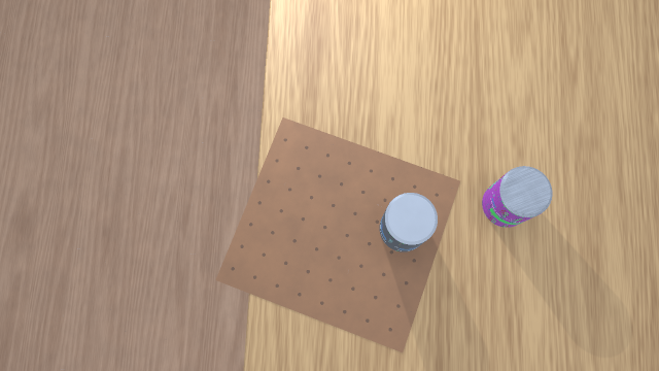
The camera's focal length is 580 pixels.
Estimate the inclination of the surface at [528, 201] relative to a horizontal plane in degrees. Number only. 0
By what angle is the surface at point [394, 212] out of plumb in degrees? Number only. 89
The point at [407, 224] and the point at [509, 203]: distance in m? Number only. 0.147
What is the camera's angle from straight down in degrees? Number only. 12
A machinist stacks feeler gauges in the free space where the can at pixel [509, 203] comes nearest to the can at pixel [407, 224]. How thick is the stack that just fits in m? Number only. 0.094
